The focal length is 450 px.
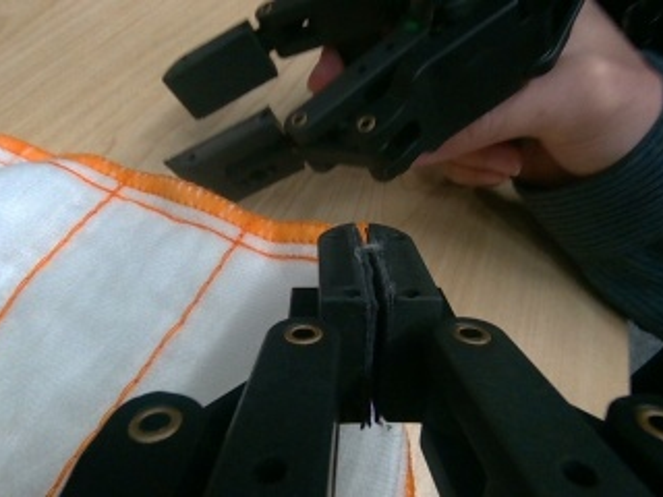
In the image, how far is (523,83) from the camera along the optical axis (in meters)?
0.131

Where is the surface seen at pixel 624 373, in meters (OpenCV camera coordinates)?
(0.131, 0.056, 0.203)

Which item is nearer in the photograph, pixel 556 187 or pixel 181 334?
pixel 181 334

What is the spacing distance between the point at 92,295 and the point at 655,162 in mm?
203

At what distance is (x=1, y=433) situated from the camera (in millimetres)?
128

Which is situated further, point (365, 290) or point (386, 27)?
point (386, 27)

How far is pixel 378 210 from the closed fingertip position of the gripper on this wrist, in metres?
0.108

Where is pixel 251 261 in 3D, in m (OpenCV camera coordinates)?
(-0.031, 0.005, 0.172)

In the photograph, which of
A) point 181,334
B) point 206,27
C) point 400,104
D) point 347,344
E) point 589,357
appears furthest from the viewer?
point 206,27

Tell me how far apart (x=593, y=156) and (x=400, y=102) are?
0.299 ft

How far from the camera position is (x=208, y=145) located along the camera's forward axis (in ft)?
0.454

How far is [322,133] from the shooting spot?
0.427ft

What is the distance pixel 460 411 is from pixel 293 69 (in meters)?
0.237

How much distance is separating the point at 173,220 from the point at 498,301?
0.146m

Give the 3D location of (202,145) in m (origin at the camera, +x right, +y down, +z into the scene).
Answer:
(-0.041, -0.032, 0.140)

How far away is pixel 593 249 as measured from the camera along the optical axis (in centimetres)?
19.6

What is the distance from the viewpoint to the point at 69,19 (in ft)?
0.770

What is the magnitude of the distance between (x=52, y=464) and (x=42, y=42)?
20.2 centimetres

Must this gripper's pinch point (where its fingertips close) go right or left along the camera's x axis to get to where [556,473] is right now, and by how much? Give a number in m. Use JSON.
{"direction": "right", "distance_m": 0.017}

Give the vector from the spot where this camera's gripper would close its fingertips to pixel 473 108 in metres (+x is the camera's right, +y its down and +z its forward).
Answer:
(0.034, -0.048, 0.016)

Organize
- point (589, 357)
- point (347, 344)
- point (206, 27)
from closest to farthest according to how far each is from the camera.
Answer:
1. point (347, 344)
2. point (589, 357)
3. point (206, 27)

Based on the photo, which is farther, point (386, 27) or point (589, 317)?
point (589, 317)

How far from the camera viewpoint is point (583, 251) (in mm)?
202

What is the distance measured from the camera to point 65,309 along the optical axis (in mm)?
149

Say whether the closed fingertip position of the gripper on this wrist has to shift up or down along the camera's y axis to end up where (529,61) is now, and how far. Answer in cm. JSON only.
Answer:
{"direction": "up", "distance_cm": 6.0}

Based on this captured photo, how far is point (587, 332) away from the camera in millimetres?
210

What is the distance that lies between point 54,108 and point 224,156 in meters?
0.118
